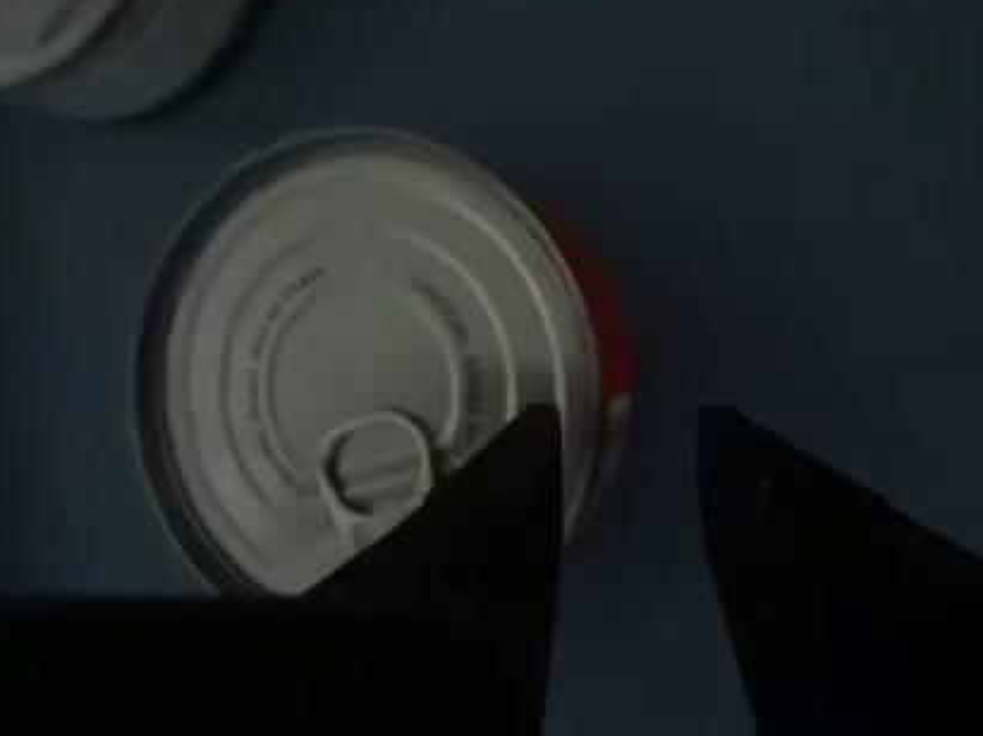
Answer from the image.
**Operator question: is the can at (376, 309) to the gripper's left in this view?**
Yes.

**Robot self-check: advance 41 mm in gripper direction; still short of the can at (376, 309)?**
No.

